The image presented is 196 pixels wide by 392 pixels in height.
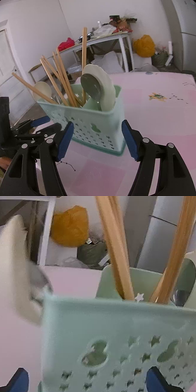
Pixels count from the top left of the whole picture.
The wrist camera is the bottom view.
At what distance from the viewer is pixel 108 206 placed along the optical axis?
0.109 m

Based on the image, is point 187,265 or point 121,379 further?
point 187,265

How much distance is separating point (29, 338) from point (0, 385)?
0.089 metres

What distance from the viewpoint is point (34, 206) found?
61.41 inches

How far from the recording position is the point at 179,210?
5.423 feet

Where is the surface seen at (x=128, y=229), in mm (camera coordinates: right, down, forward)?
(356, -770, 2048)

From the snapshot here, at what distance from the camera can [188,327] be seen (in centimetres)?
11.6

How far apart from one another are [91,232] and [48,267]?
1.676 meters

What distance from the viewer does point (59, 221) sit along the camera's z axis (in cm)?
156.5

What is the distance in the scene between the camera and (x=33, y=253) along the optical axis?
163.1cm

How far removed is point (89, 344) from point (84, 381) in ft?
0.122

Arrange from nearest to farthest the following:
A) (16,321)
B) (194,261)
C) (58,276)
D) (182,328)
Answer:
(182,328), (194,261), (16,321), (58,276)

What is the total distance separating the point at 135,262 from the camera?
1890mm

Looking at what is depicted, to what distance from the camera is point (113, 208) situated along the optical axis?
0.116 metres

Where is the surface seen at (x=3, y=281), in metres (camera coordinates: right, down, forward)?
(-0.046, -0.007, 0.081)

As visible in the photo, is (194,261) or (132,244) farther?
(132,244)

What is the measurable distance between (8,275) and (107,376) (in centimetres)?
9.4

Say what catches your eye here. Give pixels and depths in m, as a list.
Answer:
- mint-green perforated utensil caddy [116,348]: 0.108 m
- white spoon [11,268]: 0.080 m
